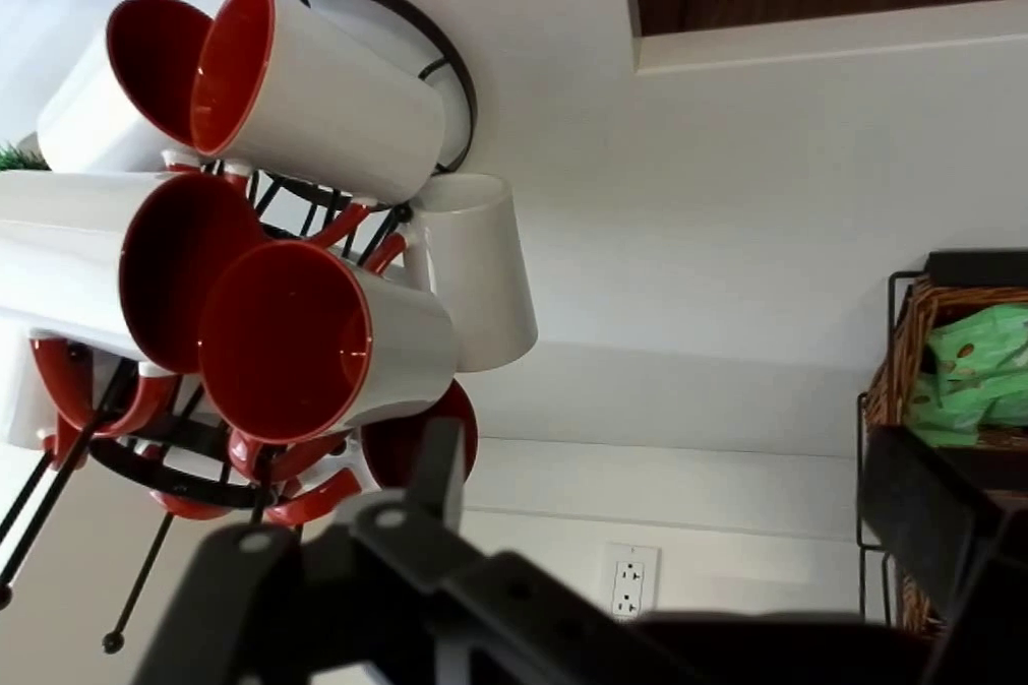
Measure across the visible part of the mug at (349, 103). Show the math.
Actual span ≈ 13.9 cm
Opposite edges: (198, 64), (443, 128)
Span in the image = √((443 - 198)² + (128 - 64)²) = 253 px
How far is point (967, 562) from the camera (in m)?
0.123
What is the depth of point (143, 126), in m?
0.403
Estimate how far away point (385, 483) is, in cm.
45.0
